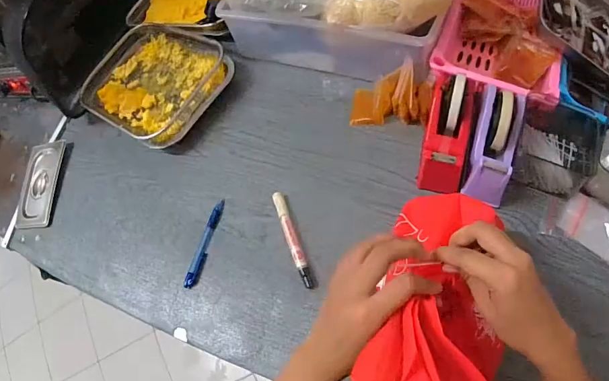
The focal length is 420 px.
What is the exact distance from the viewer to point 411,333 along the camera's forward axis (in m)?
0.259

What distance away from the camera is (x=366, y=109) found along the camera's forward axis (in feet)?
2.053

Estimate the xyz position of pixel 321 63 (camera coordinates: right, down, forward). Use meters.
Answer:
(0.025, -0.213, 0.669)

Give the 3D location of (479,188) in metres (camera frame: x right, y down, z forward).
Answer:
(0.220, -0.008, 0.491)

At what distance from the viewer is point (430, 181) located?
546 mm

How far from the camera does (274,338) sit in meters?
0.522

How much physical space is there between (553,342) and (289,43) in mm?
591

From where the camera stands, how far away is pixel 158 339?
4.440 ft

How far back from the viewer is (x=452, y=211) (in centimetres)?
40.7

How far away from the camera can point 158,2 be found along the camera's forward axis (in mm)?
821

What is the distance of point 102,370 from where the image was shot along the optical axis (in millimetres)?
1342

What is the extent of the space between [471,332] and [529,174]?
312mm

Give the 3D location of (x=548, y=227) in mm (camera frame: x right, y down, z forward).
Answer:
(334, 40, 497)

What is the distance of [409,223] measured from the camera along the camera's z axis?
41.7cm

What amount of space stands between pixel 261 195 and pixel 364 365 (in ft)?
1.277
